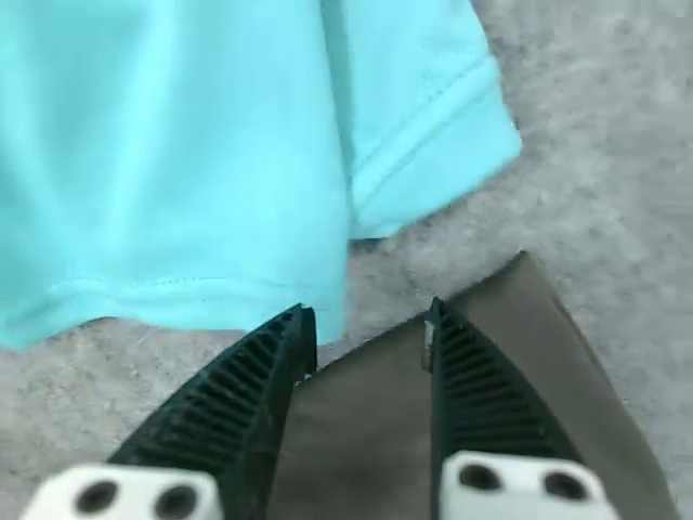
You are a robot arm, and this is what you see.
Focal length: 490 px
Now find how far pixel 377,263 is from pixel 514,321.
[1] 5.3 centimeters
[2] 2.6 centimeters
[1] 5.3 centimeters

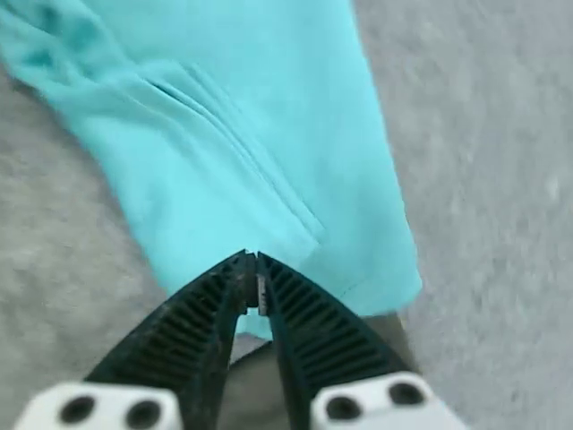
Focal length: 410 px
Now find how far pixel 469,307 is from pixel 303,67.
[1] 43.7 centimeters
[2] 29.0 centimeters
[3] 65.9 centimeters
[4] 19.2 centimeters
[4] 19.2 centimeters

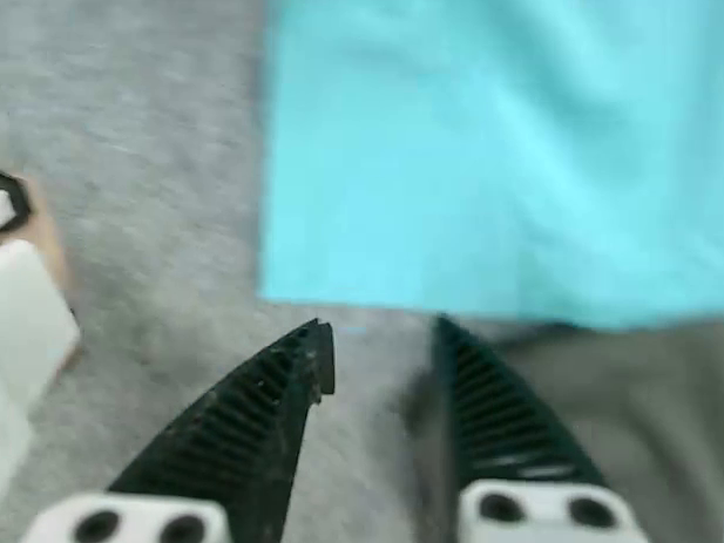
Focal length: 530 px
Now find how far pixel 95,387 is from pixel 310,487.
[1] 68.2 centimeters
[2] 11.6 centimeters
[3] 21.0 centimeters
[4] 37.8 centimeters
[2] 11.6 centimeters

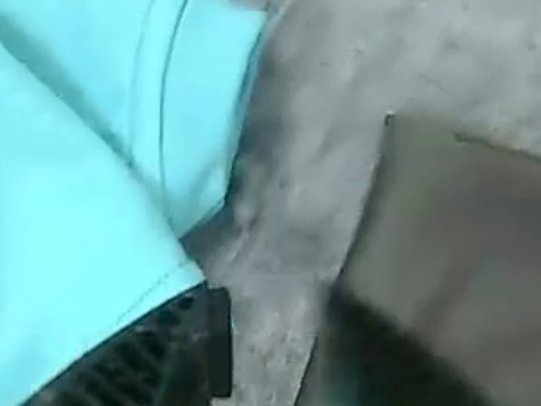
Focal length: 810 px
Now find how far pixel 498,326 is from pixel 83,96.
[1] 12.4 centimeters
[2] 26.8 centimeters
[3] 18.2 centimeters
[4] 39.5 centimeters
[1] 12.4 centimeters

